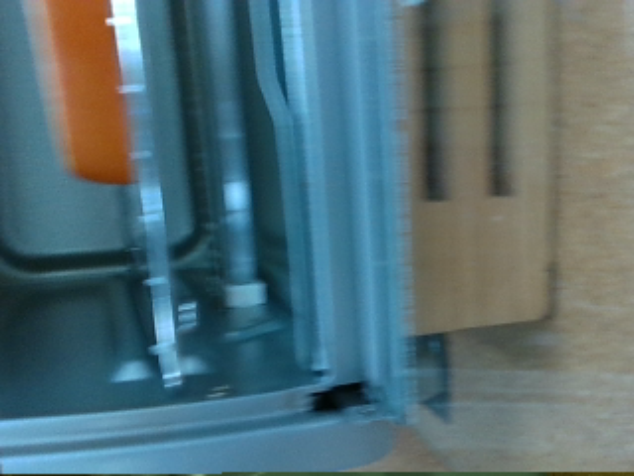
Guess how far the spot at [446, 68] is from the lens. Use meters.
0.187

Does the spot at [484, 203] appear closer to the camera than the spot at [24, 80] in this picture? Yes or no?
Yes

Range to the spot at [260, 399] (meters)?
0.185

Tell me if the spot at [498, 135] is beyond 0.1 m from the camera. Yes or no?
Yes

